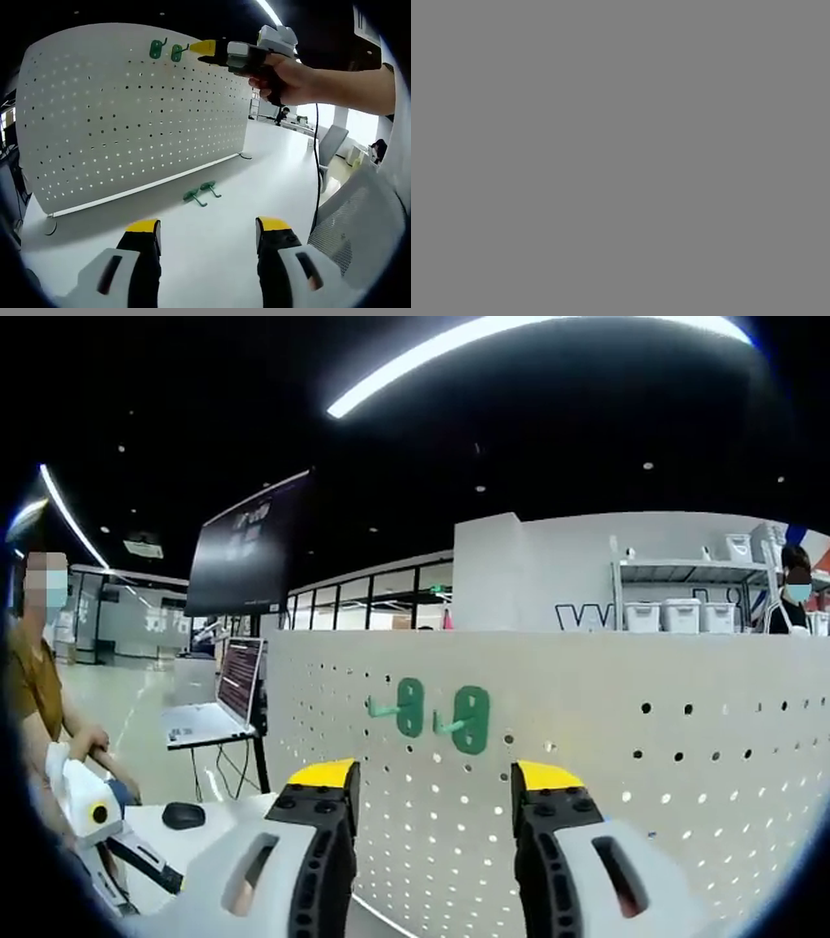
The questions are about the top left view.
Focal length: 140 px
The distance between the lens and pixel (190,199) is 29.3 centimetres.
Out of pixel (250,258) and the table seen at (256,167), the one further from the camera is the table seen at (256,167).
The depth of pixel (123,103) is 20.4 centimetres.
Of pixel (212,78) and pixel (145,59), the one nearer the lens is pixel (145,59).
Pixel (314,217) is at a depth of 23.3 centimetres.
